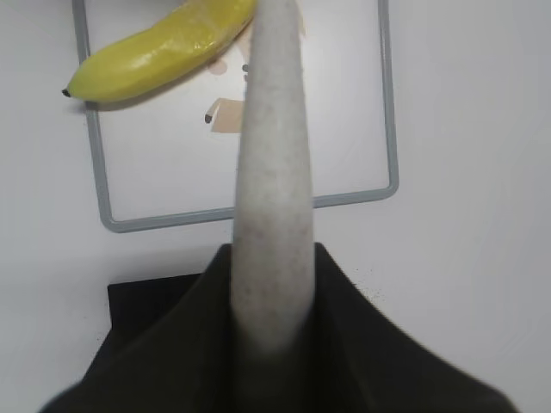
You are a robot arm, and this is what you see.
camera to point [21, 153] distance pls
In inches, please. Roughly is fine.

That's 11 in.

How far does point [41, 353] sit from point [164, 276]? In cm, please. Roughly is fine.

Around 10 cm, point to point.

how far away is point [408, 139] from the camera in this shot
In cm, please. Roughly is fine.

33 cm or so.

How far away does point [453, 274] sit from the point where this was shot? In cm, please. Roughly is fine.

34 cm, roughly.

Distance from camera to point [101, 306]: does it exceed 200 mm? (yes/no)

yes

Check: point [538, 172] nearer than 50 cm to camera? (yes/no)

yes

